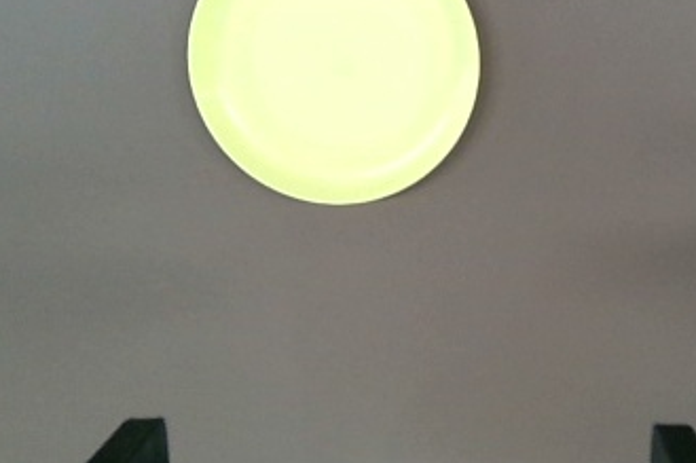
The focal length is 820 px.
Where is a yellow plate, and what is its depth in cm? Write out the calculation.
Pixel: (333, 32)
Edge pixels: (189, 59), (479, 59)
Span in pixels = 479 − 189 = 290 px
Physical span ≈ 18.4 cm
Distance = focal length × physical span ÷ span in pixels = 820 × 18.4 ÷ 290 = 52.0 cm
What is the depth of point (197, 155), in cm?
54.7
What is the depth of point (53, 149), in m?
0.547
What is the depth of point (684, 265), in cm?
56.2
